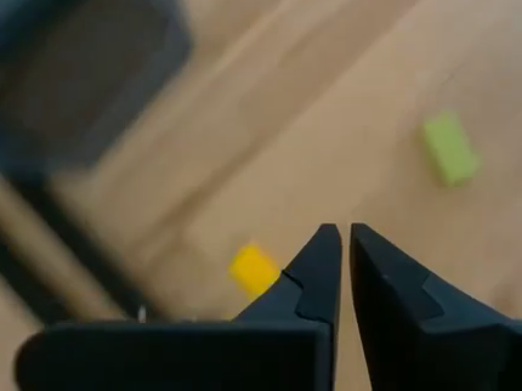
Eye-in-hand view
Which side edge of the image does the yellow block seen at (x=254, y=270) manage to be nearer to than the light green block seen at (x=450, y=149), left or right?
left
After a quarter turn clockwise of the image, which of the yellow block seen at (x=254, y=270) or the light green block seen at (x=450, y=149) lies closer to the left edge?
the yellow block
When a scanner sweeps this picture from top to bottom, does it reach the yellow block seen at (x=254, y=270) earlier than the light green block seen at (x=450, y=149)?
no
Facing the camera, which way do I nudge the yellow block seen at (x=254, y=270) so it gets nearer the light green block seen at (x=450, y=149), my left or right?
left
